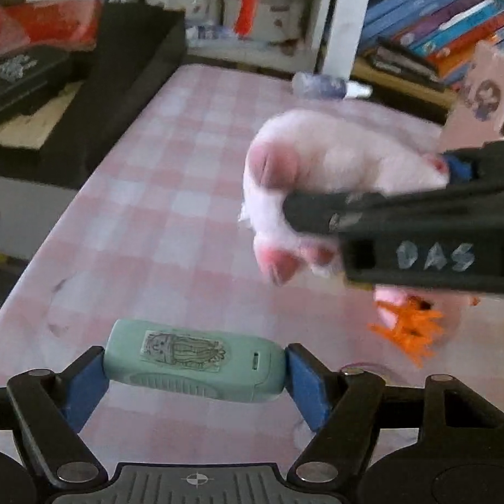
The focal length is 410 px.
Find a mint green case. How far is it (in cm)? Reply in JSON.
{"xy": [192, 361], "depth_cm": 13.1}
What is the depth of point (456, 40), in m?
0.49
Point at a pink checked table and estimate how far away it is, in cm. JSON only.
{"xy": [154, 216], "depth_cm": 30.4}
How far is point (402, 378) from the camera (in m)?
0.22
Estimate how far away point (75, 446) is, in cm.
6.7
